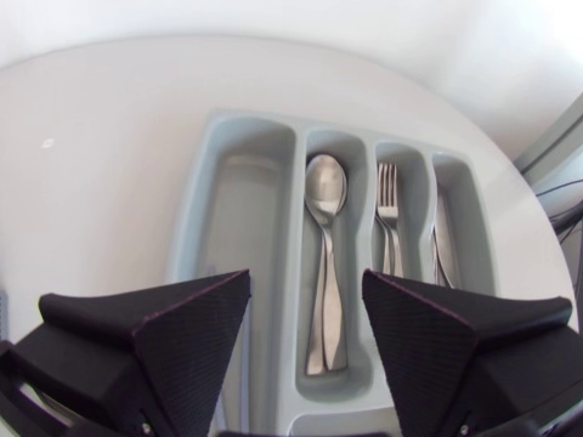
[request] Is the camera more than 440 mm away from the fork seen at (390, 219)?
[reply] no
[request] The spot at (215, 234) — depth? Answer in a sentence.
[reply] From where the picture was taken, the spot at (215, 234) is about 244 mm away.
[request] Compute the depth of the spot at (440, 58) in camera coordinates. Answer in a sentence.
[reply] From where the picture was taken, the spot at (440, 58) is about 420 mm away.
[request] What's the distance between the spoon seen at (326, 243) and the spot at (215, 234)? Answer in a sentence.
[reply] The spoon seen at (326, 243) and the spot at (215, 234) are 101 mm apart.
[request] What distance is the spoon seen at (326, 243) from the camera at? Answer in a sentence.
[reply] From the viewpoint of this photo, the spoon seen at (326, 243) is 253 mm away.
